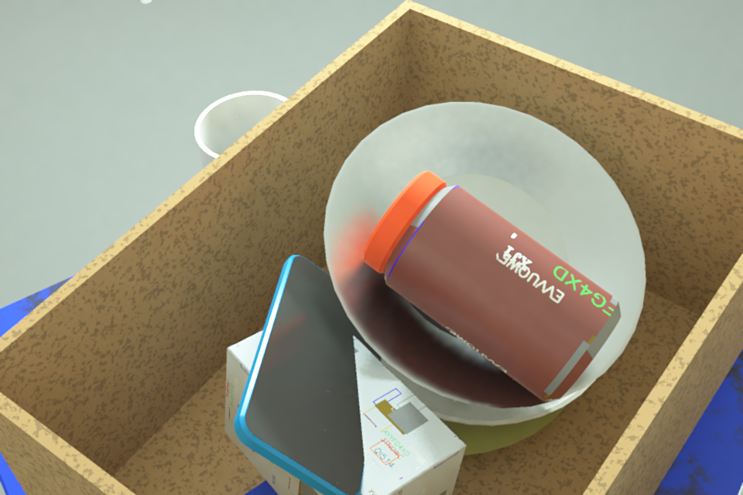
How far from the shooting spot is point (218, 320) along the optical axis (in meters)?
0.680

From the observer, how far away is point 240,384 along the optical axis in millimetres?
562

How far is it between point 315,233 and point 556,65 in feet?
0.699

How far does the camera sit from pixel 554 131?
0.644 metres

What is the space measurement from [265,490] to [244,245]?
165 millimetres

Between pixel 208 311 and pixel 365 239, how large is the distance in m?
0.135

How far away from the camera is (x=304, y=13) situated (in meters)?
2.265

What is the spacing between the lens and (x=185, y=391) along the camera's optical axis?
685 millimetres

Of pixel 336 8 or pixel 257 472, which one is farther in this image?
pixel 336 8

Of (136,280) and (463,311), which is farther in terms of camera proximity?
(136,280)

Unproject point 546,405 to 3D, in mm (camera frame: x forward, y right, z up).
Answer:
(641, 113, -102)

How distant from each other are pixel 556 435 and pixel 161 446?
264 millimetres

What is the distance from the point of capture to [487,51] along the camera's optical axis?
0.688 m

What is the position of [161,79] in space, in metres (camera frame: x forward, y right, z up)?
(2.126, -0.449, 0.359)

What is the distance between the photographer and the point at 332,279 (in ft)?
1.869

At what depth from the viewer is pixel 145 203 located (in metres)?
1.874

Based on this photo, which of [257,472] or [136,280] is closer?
[136,280]
